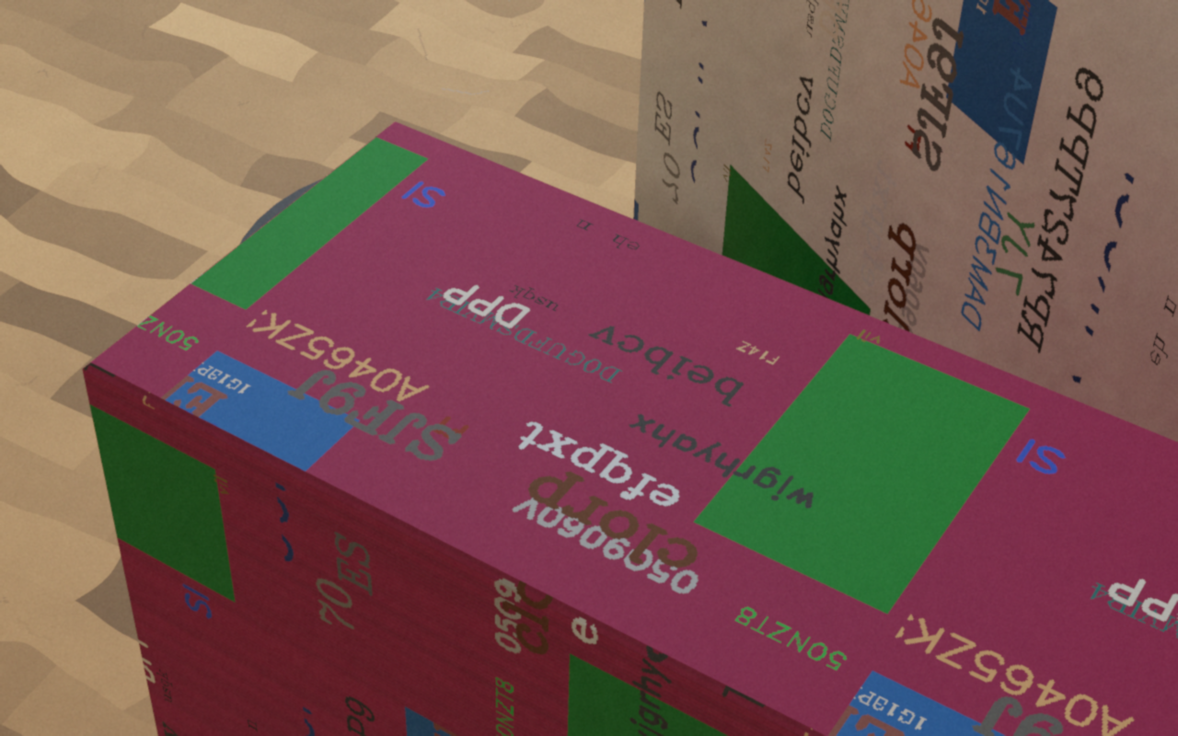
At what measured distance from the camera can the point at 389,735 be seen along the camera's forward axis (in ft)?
0.764

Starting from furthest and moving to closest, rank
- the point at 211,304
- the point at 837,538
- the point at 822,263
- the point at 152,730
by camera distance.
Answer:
the point at 152,730 > the point at 822,263 > the point at 211,304 > the point at 837,538

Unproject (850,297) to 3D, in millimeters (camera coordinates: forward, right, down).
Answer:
(372, 50, -14)

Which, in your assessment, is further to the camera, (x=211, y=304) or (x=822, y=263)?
(x=822, y=263)

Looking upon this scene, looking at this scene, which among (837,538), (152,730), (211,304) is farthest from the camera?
(152,730)

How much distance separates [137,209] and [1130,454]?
0.380m

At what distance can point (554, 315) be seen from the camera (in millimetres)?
231

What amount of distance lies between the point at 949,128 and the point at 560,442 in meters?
0.136

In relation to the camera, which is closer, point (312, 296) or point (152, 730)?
point (312, 296)

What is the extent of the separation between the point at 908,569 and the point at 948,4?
0.140 metres

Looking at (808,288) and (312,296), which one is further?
(808,288)

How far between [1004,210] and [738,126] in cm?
8.6

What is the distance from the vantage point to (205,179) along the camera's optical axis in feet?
1.816

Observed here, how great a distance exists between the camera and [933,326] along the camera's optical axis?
34.9 centimetres

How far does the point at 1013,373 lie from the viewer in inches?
13.01

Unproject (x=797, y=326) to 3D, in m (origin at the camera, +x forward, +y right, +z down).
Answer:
(0.231, 0.025, -0.005)

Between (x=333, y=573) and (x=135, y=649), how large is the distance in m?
0.223

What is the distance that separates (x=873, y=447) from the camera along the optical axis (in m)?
0.216

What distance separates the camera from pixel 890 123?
341 mm

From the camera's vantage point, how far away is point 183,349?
22.5cm

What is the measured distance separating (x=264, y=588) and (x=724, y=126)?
0.196 metres

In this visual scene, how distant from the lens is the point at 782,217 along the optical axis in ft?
1.269

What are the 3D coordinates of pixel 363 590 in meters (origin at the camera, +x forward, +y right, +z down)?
(0.217, -0.025, 0.025)
